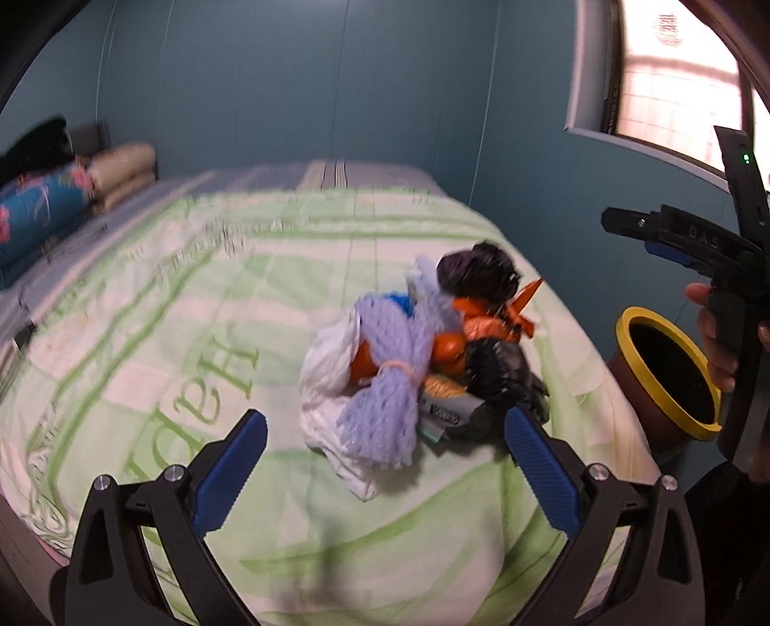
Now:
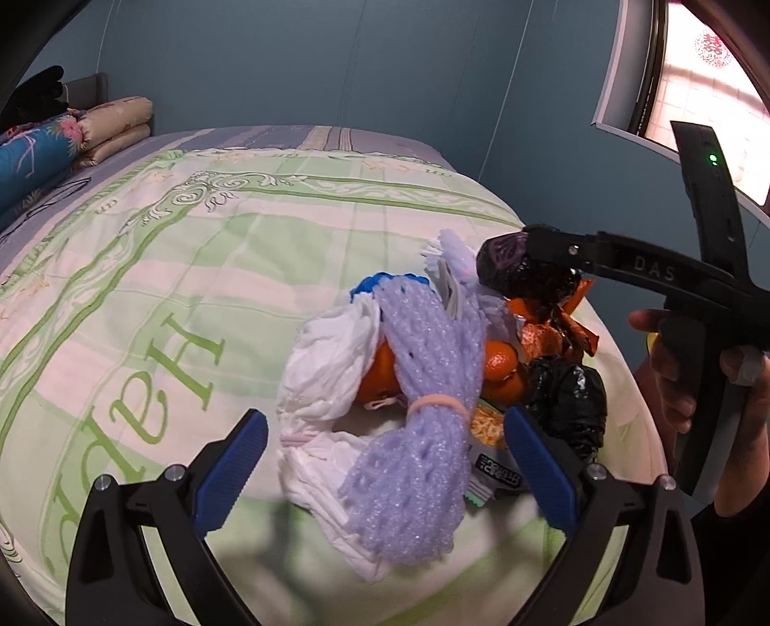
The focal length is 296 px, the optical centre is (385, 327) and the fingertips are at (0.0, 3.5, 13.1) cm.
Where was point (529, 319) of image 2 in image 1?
[473, 312]
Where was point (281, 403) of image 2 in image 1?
[302, 382]
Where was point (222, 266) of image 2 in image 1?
[249, 300]
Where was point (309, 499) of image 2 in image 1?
[321, 439]
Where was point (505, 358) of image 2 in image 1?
[456, 343]
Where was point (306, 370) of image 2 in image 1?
[316, 358]
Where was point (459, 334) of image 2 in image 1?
[409, 327]
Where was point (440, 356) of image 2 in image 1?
[394, 339]
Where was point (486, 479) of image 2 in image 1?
[438, 421]
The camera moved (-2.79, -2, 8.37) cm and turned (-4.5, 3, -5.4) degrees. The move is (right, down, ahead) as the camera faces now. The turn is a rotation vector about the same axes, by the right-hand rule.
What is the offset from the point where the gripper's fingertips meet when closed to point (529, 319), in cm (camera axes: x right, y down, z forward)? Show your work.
In image 1: (473, 312)
Lens distortion: too large to triangulate
Estimated depth ≈ 17.9 cm
Right of the camera ≈ 9.5 cm
Down from the camera ≈ -0.6 cm
From the fingertips = (right, down, depth) - fingertips = (9.5, -0.6, 17.9) - (0.0, 3.5, 13.1) = (9.5, -4.1, 4.8) cm
Would the fingertips close on that exact spot? no
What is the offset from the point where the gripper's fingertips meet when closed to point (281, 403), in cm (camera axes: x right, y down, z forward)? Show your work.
In image 1: (302, 382)
Lens distortion: small
Without the rotation = (302, 382) rotated by (4.5, -3, 5.4) degrees = (282, 350)
Parallax in y = 350 - 403 = -53 px
Pixels from centre = 350 - 327 = 23 px
Depth = (focal length × move down - pixels from centre × move ahead) / parallax = (296 × (-2) - 23 × 8.37) / (-53) = (-592 - 192.51) / (-53) = -784.51 / (-53) = 14.8 cm
Right of the camera ≈ -5.5 cm
Down from the camera ≈ 4.1 cm
From the fingertips = (right, down, depth) - fingertips = (-5.5, 4.1, 14.8) - (0.0, 3.5, 13.1) = (-5.5, 0.6, 1.7) cm
Would the fingertips close on that exact spot? no
